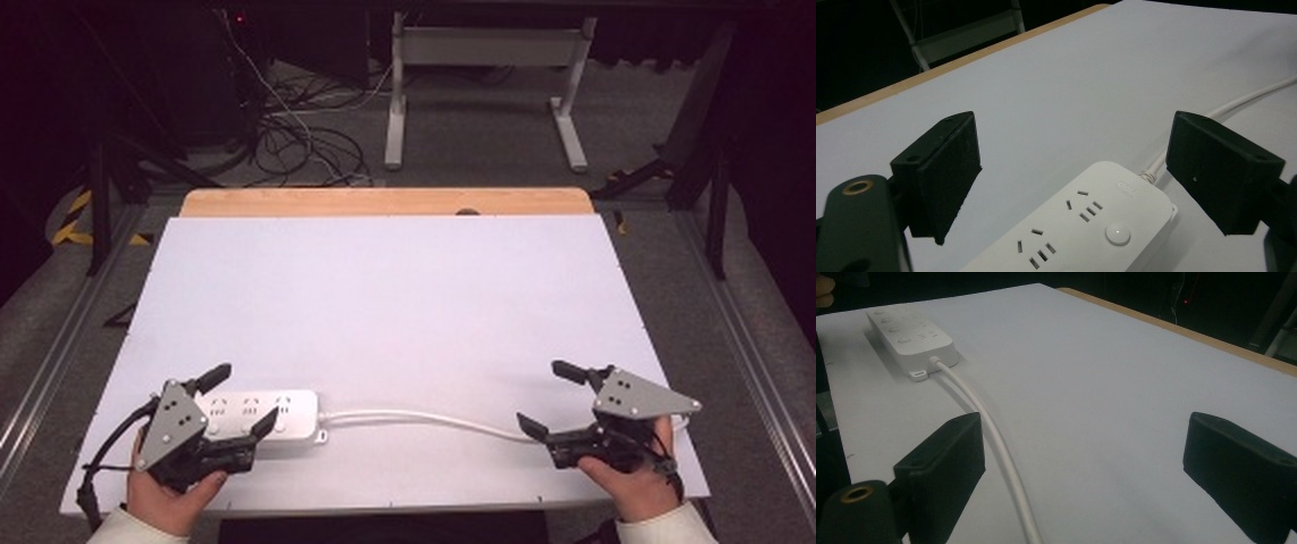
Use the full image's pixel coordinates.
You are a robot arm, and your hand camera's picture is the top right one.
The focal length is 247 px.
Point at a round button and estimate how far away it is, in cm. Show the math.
Position in the image: (1118, 233)
Edge pixels: (1105, 233), (1129, 233)
Span in the image = 1129 - 1105 = 24 px
Actual span ≈ 1.4 cm
Distance from the camera = focal length × actual span / span in the image = 247 × 1.4 / 24 = 14.4 cm
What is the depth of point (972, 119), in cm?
9.5
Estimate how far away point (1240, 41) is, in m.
0.398
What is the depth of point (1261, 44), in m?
0.379
